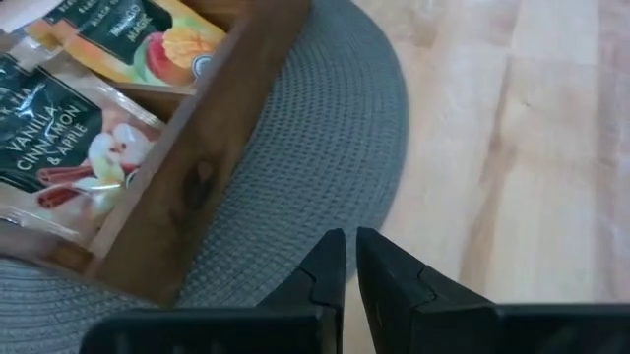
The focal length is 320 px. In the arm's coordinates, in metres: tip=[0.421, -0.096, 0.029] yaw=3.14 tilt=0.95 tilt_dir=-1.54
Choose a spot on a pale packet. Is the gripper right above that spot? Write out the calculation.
Pale packet: pixel (59, 147)
Where the gripper would land: (346, 268)
Error right in the image ≈ -0.111 m
Error up in the image ≈ 0.035 m
Image right, in the arm's axes = (cos(yaw), sin(yaw)) = (cos(3.14), sin(3.14)) = (-1.000, 0.002)
Image up, in the arm's axes = (-sin(yaw), cos(yaw)) = (-0.002, -1.000)
Move = error right · image right + error up · image up = -0.111 · (-1.000, 0.002) + 0.035 · (-0.002, -1.000) = (0.111, -0.035) m
Target = tip + move = (0.421, -0.096) + (0.111, -0.035) = (0.532, -0.131) m
Length of the move = √(0.111² + (-0.035)²) = 0.116 m
Lined up (within 0.02 m)? 0.116 ≥ 0.02, so no
